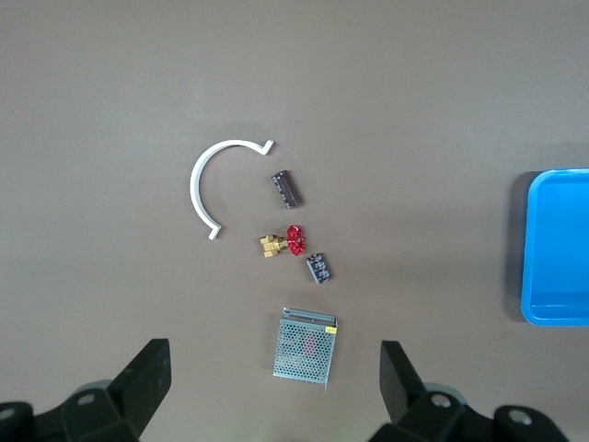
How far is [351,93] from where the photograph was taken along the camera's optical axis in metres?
0.594

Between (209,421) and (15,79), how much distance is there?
0.723m

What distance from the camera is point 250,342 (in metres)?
0.670

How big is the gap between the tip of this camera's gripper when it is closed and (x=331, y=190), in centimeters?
47.7

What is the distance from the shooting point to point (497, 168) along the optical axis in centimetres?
59.7

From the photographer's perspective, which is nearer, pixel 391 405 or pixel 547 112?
pixel 391 405

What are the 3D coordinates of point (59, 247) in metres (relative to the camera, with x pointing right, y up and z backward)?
(-0.447, -0.042, -0.664)

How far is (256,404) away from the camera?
689mm

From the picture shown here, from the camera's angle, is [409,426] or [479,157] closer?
[409,426]

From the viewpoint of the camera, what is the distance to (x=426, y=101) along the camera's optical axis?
58.8 cm

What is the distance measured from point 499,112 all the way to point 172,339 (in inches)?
27.80

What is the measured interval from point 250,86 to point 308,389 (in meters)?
0.562

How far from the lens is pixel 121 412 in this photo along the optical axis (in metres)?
0.110

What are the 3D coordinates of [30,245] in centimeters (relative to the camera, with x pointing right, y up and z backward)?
(-50.3, -3.9, -66.7)

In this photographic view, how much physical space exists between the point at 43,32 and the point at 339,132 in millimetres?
535

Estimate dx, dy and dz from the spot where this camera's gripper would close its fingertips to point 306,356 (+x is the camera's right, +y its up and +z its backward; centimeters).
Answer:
(2.7, -17.3, -47.2)

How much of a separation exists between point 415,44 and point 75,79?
0.581 metres

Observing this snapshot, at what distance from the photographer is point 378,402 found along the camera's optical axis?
2.209 ft

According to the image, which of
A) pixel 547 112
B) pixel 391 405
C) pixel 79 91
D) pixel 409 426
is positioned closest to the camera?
pixel 409 426

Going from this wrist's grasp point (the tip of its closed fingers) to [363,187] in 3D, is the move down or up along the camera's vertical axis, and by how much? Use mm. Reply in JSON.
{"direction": "up", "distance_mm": 127}

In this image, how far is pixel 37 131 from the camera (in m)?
0.634

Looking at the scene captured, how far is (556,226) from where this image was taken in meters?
0.602

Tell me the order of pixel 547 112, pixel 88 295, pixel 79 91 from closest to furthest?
pixel 547 112 < pixel 79 91 < pixel 88 295

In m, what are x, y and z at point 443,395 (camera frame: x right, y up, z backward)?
(0.044, -0.051, -0.106)

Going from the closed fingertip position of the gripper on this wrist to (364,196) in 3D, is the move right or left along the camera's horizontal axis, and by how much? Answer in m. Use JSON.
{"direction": "right", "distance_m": 0.127}

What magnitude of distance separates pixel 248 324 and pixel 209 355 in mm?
102

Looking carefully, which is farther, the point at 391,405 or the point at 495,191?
the point at 495,191
